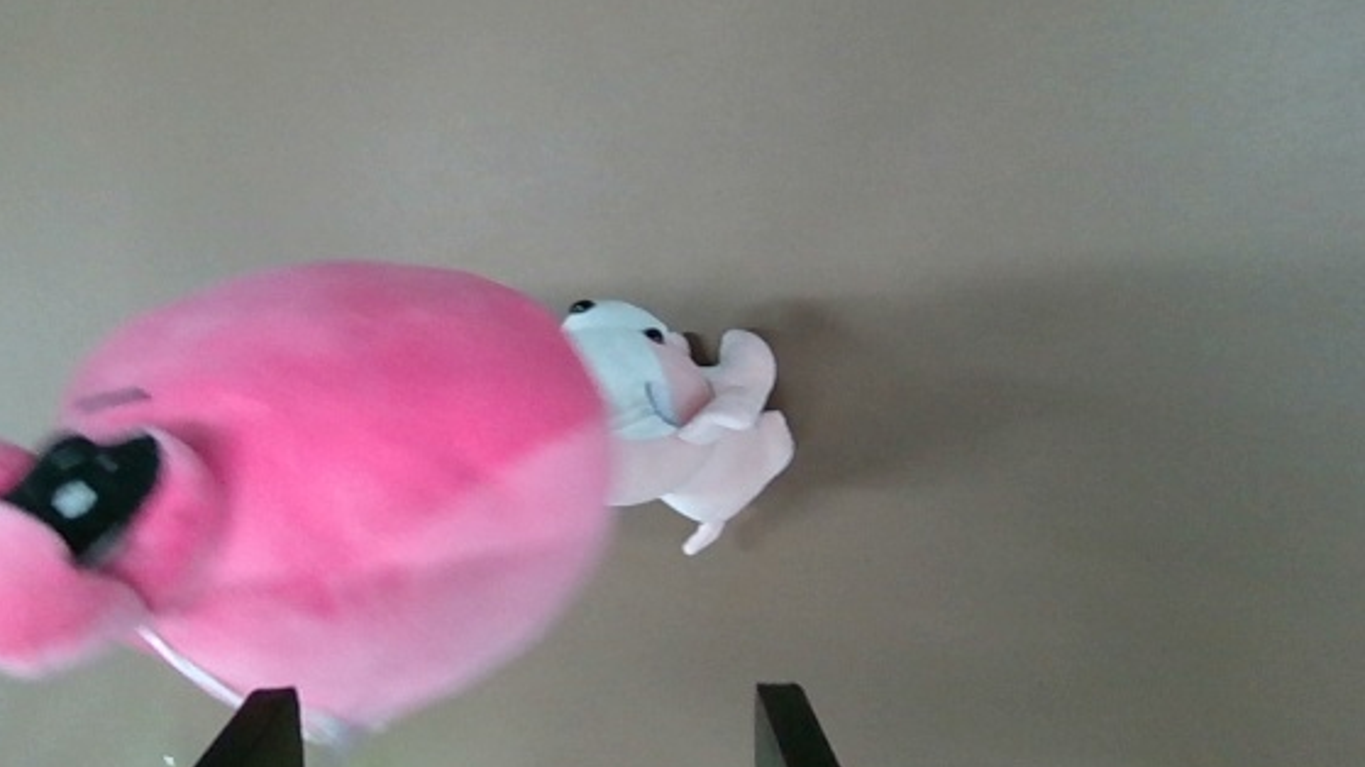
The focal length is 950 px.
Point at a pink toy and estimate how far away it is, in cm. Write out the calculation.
Pixel: (325, 477)
Opposite edges: (191, 675), (250, 278)
Apparent span = √((250 − 191)² + (675 − 278)²) = 401 px
True span ≈ 13.1 cm
Depth = focal length × true span ÷ apparent span = 950 × 13.1 ÷ 401 = 31.0 cm
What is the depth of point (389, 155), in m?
0.747
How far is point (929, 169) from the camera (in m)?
0.536
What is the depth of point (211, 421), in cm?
28.4
